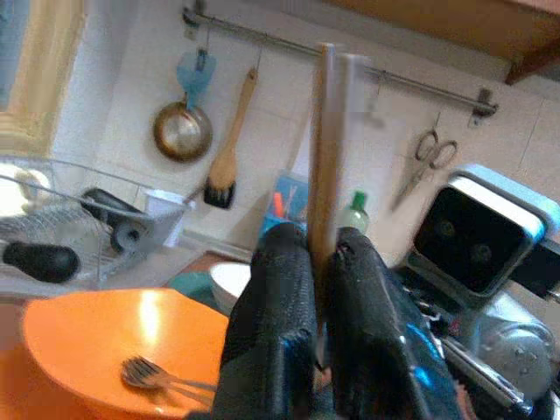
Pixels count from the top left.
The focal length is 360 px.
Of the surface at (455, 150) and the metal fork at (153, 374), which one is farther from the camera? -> surface at (455, 150)
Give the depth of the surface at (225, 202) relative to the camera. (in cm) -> 84.2
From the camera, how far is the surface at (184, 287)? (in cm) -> 48.8
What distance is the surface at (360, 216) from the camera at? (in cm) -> 75.7
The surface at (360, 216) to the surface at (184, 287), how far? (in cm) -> 41.6
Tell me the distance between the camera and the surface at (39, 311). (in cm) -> 25.8
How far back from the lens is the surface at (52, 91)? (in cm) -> 64.6
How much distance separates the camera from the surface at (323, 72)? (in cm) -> 7.3
